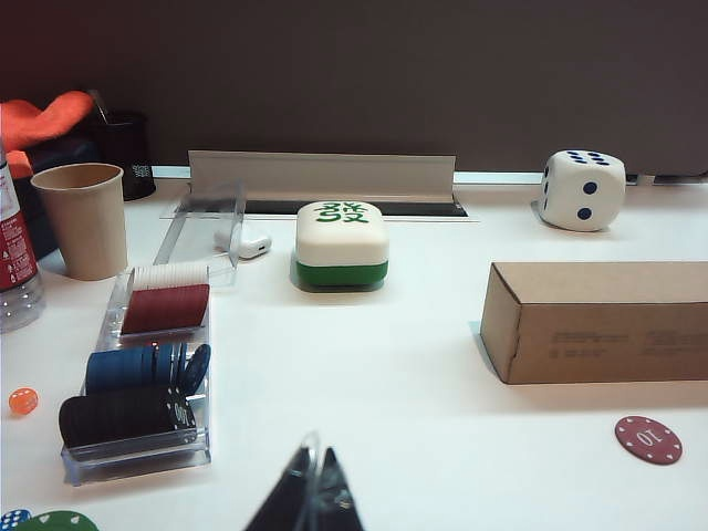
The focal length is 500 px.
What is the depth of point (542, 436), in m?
0.320
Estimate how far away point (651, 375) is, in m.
0.369
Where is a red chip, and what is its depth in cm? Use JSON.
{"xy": [647, 439], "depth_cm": 31.9}
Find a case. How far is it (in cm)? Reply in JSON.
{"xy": [250, 246], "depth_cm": 51.8}
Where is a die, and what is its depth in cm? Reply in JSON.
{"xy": [583, 188], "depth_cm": 59.6}
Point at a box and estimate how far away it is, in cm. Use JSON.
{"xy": [596, 321], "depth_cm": 34.5}
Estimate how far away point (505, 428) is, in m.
0.325
